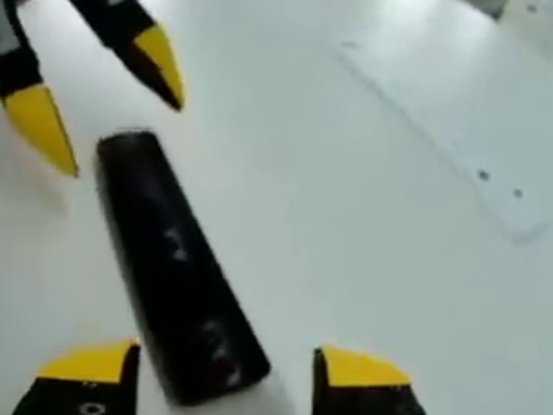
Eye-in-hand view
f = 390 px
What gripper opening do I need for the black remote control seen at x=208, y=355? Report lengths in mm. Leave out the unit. 40
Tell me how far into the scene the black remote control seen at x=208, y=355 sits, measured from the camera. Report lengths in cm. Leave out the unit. 13.4
